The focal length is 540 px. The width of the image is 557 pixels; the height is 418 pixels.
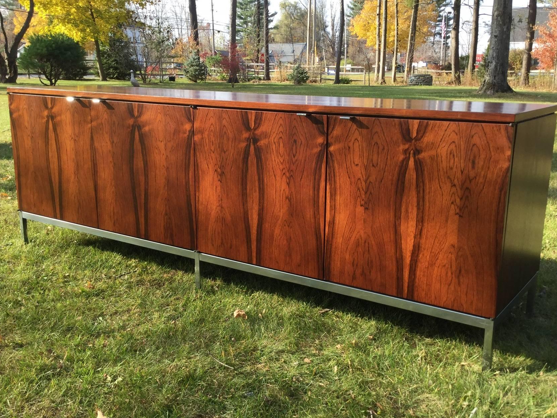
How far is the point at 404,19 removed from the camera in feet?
159

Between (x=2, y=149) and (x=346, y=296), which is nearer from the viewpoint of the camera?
(x=346, y=296)

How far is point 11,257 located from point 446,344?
116 inches

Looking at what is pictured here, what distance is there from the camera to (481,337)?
276 cm

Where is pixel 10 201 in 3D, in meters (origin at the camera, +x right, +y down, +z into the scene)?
(-2.50, -0.07, 5.13)

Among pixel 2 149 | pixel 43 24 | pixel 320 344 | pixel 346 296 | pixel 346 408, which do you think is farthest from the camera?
pixel 43 24

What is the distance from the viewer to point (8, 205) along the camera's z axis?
5.00 m

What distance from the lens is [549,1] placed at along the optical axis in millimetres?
61813

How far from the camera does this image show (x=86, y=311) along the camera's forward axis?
3.05 metres

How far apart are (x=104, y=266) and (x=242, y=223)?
124 cm

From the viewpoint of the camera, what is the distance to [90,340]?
8.99 feet

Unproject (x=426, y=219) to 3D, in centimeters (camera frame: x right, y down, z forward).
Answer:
(65, 5, 239)

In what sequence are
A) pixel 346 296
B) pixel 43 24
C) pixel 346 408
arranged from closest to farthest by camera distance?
1. pixel 346 408
2. pixel 346 296
3. pixel 43 24

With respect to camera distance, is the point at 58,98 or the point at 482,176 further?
the point at 58,98

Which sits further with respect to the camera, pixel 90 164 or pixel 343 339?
pixel 90 164

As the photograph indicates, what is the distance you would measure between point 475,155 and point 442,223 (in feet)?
1.07

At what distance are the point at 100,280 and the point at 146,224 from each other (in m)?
0.48

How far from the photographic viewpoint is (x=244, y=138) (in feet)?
9.55

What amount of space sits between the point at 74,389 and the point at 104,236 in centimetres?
146

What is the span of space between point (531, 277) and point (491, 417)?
96cm

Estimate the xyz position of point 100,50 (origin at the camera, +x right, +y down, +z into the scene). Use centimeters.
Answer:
(-839, -747, 2589)

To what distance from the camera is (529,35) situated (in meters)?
25.1

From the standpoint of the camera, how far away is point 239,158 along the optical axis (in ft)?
9.68
